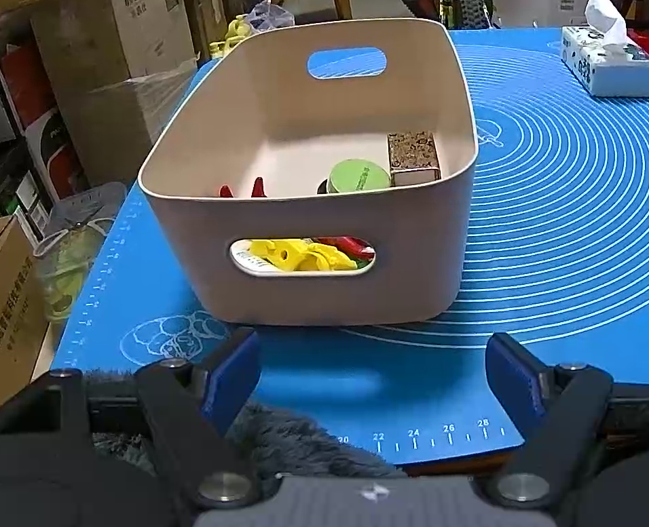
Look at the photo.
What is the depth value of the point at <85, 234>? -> around 97.3 cm
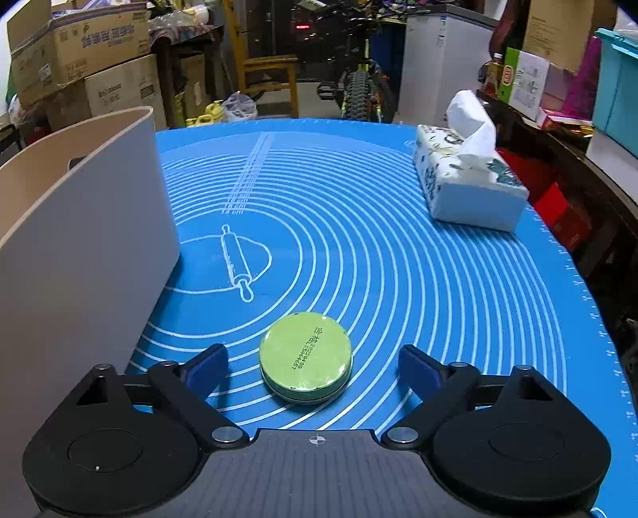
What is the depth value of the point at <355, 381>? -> around 15.6 cm
